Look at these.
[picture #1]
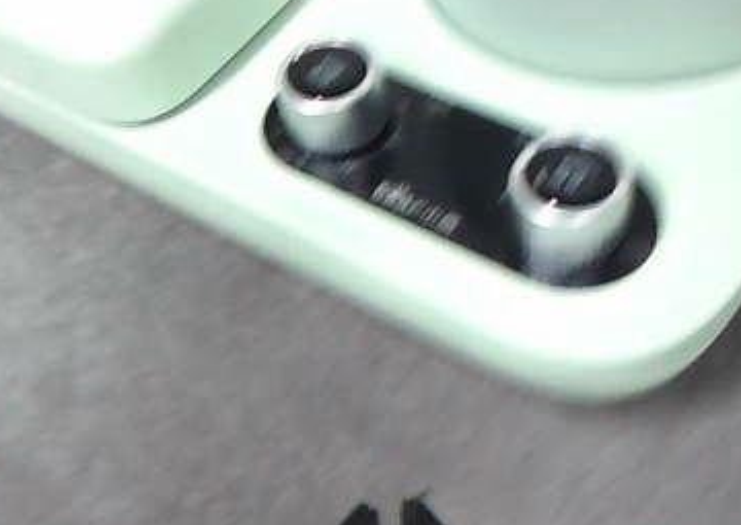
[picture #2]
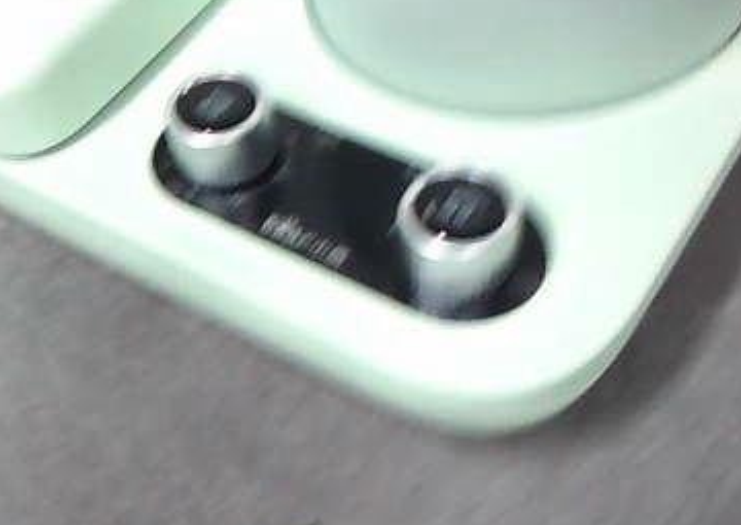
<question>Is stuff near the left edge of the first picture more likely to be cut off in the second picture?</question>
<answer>yes</answer>
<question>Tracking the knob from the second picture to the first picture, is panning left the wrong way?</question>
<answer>yes</answer>
